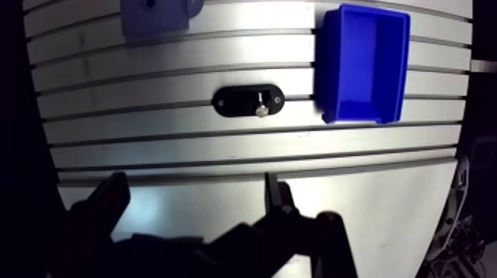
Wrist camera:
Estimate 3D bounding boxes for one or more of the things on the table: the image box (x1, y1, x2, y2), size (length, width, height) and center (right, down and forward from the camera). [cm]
blue plastic bin: [315, 4, 410, 123], [16.8, 11.4, 7.6], [15.8, -10.6, 36.5] cm
black oval fixture: [212, 84, 285, 118], [10.3, 4.3, 4.9], [0.0, -5.1, 39.4] cm

